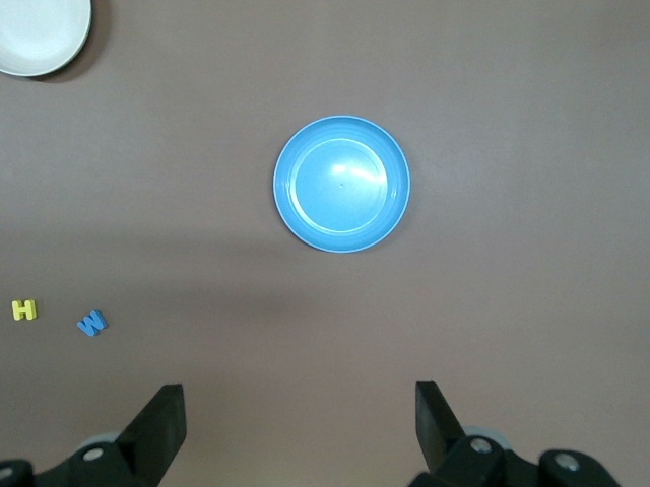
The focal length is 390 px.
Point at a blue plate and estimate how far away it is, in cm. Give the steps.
Position in the image: (341, 180)
Endpoints: (342, 116), (342, 252)
Apparent size = 252 - 116 = 136 px
Actual size ≈ 19.7 cm
Distance = focal length · actual size / apparent size = 390 · 19.7 / 136 = 56.5 cm
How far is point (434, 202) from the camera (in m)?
0.594
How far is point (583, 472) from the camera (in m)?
0.091
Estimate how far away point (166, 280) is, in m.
0.617
